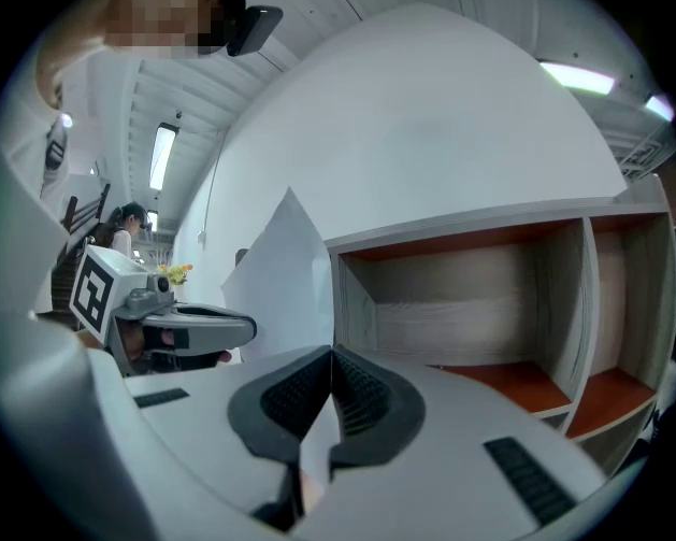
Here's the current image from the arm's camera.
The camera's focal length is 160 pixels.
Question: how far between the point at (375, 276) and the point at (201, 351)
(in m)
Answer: My estimate is 0.294 metres.

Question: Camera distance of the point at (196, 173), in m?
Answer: Somewhere near 1.716 metres.

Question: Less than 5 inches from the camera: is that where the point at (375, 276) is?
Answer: No

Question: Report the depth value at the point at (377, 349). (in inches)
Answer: About 12.2 inches from the camera.

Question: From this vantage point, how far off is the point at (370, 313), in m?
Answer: I'd estimate 0.290 metres.

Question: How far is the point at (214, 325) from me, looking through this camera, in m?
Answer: I'd say 0.116 metres.

